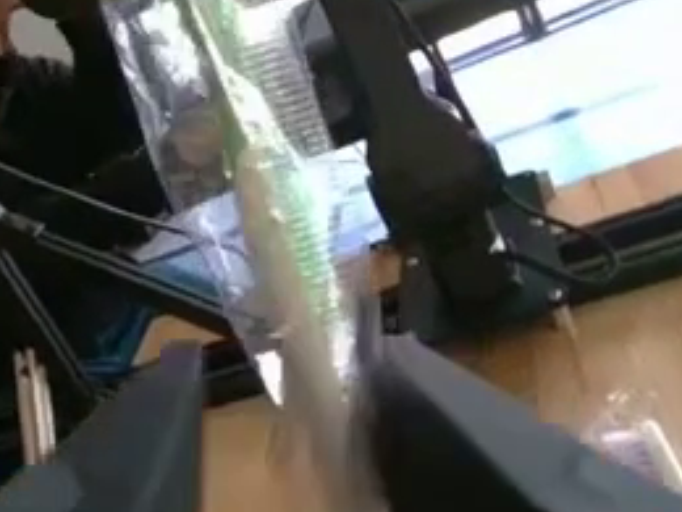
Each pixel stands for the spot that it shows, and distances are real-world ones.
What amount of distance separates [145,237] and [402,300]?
0.239m

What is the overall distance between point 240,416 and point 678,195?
0.375 m

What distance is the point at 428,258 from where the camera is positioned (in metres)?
0.653

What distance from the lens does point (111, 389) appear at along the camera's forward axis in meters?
0.762

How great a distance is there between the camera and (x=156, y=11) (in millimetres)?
107

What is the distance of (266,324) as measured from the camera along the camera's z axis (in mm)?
104

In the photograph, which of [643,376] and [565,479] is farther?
[643,376]

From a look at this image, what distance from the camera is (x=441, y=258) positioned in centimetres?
64.2

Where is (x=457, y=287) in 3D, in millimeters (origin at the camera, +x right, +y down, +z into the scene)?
(82, 23, 646)

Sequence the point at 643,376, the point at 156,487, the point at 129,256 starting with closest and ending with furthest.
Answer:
the point at 156,487 → the point at 643,376 → the point at 129,256

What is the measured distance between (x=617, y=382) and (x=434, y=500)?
503 mm

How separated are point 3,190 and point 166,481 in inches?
26.59

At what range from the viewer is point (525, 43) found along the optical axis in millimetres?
3418

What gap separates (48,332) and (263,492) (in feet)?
0.784

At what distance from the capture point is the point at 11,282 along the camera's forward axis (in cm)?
67.2

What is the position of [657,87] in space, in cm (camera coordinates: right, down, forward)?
(95.6, -52.1, 275.4)

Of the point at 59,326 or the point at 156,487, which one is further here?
the point at 59,326

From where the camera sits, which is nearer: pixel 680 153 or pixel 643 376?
pixel 643 376

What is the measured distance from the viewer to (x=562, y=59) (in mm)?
3268

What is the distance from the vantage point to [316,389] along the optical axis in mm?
102

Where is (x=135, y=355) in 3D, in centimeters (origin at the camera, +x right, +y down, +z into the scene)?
(-20.8, 10.0, 83.6)

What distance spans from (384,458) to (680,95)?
2.787 metres

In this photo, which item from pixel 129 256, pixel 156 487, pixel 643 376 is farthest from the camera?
pixel 129 256
